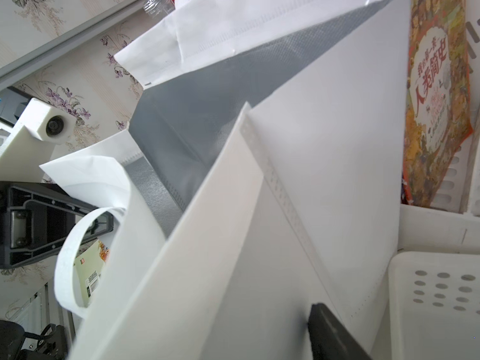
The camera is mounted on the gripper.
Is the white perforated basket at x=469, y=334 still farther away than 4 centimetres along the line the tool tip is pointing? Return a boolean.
True

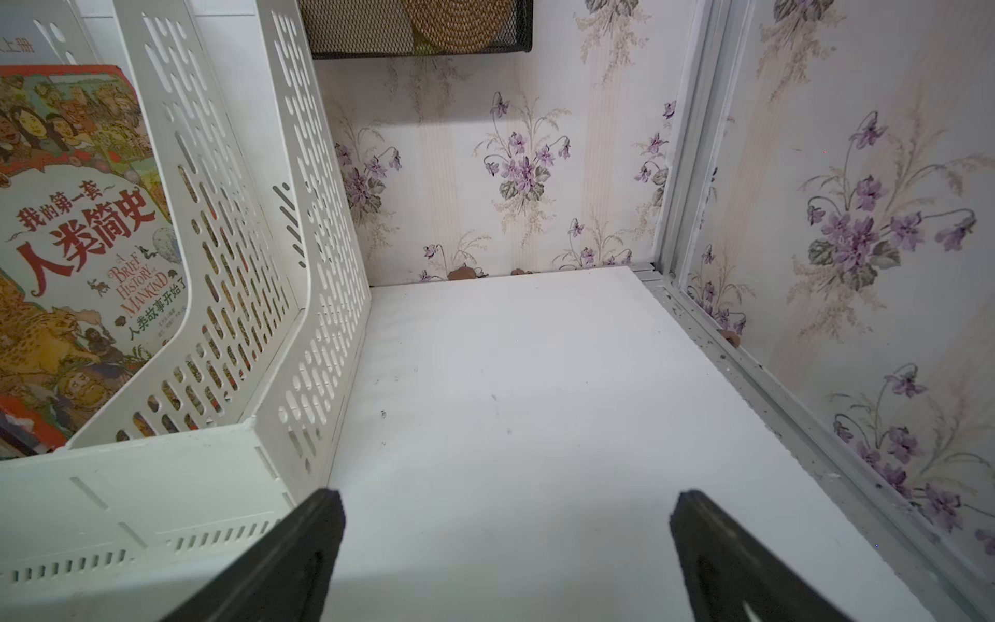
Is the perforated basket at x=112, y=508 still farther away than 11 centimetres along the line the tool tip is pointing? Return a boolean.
False

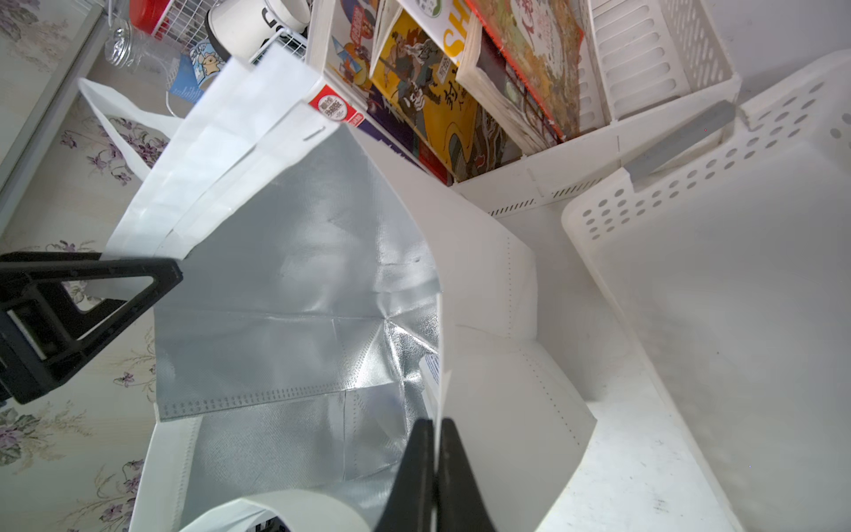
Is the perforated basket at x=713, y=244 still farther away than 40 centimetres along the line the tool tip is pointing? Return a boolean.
False

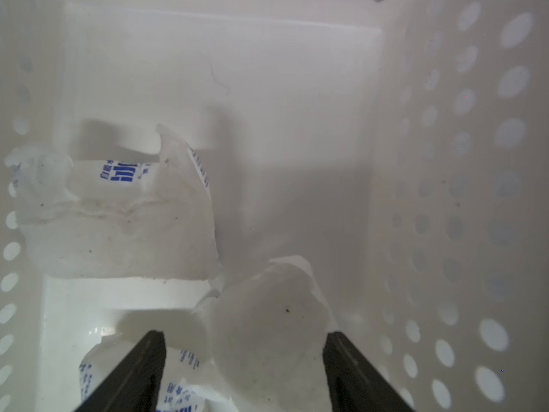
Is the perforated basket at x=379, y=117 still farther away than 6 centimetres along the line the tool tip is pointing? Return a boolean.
True

